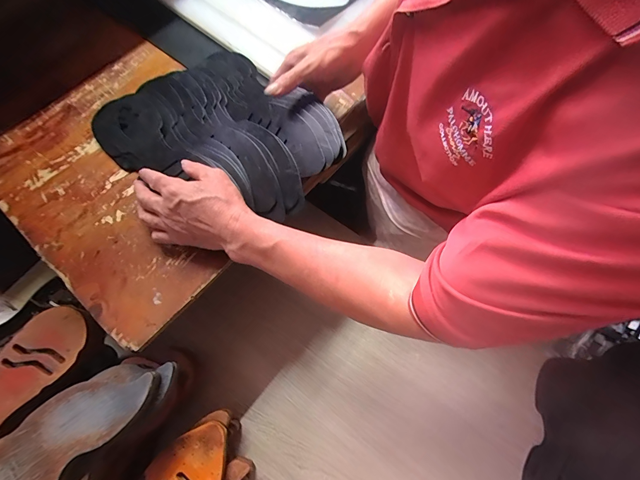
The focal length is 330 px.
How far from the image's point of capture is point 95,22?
2.117 feet

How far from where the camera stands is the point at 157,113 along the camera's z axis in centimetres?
46.5

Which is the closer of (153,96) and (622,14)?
(622,14)

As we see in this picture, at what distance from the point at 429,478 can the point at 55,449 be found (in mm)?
486

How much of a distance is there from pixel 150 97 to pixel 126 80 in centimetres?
7.6

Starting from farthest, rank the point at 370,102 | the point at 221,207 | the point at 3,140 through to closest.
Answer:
1. the point at 3,140
2. the point at 370,102
3. the point at 221,207

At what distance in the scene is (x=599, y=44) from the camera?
0.14 m

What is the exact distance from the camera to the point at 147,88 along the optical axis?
493 mm

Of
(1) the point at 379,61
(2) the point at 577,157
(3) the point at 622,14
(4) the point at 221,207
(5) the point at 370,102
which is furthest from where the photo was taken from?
(5) the point at 370,102

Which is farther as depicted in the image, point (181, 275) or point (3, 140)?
point (3, 140)

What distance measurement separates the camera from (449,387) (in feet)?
1.75

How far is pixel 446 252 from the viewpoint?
25.5cm

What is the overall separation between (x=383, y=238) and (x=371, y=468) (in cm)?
35.3

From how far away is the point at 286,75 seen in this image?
0.41m

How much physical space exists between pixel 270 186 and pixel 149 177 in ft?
0.47

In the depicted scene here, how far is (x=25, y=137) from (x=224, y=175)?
0.34 metres

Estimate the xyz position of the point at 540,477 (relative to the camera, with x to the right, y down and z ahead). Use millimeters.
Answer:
(308, 332, 456)

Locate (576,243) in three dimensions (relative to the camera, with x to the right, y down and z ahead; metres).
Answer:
(0.128, 0.002, 0.163)

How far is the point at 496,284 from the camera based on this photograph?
21.5cm

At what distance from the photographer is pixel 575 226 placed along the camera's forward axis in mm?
161

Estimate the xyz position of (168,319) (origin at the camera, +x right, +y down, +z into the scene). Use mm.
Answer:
(-179, 94, 385)

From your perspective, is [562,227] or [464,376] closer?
[562,227]

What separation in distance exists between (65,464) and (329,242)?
1.182ft
